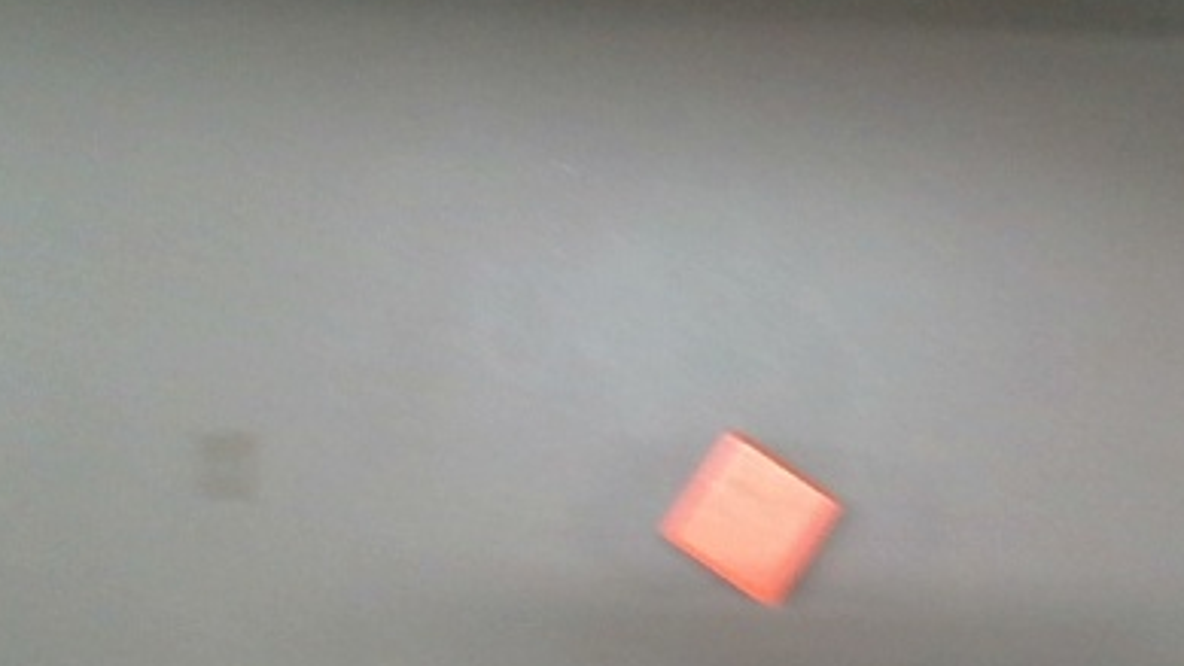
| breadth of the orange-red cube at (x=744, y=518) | 6 cm |
